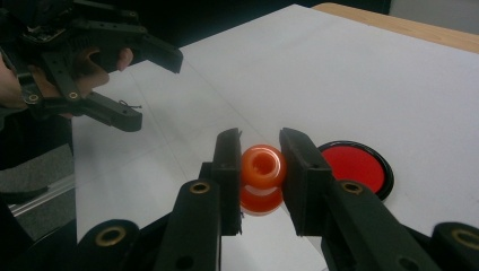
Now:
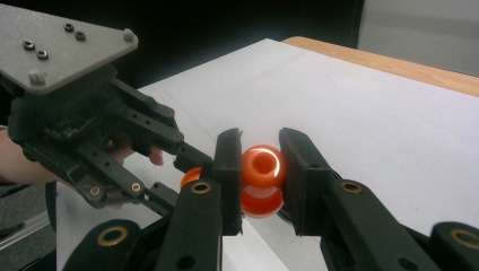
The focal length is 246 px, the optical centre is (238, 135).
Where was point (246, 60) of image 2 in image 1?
[272, 27]
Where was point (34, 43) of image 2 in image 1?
out of view
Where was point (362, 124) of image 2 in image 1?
[407, 102]
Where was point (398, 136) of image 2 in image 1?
[451, 116]
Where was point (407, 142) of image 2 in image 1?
[463, 124]
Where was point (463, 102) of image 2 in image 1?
out of view
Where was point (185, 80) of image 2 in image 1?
[206, 48]
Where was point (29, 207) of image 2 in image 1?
[52, 172]
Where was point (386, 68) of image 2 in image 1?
[434, 39]
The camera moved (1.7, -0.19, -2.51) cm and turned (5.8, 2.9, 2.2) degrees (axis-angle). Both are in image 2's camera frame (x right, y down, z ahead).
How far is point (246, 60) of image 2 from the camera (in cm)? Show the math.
Same point in image 1: (272, 27)
Lens distortion: small
Corrected for the turn = (272, 27) rotated by (-5.8, -2.9, -2.2) degrees = (255, 55)
Shift in x = 255 - 246 = 9 px, too small to triangulate
Estimated depth: about 52.0 cm
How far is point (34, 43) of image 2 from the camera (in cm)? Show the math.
Same point in image 1: out of view, so can't triangulate
Estimated depth: about 11.6 cm
